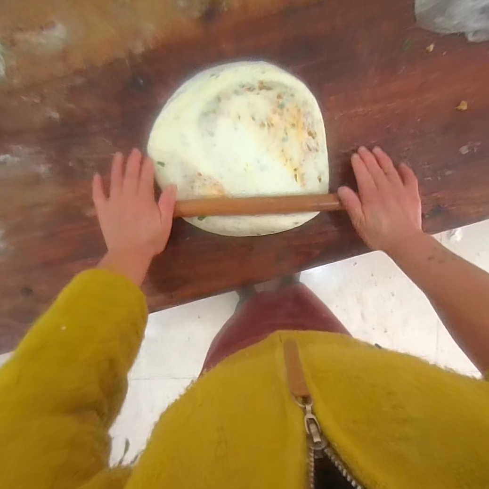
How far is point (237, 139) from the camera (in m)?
0.42
